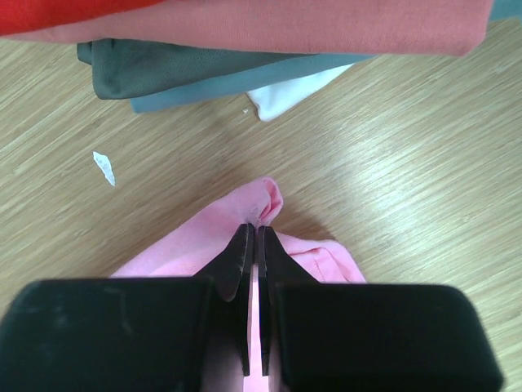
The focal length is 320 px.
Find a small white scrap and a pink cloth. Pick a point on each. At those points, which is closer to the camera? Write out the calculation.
Small white scrap: pixel (102, 161), depth ≈ 24.4 cm
Pink cloth: pixel (289, 26), depth ≈ 13.5 cm
Depths: 13.5 < 24.4
Closer: pink cloth
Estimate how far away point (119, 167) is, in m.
0.244
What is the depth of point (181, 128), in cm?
23.5
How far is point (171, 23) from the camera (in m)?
0.140
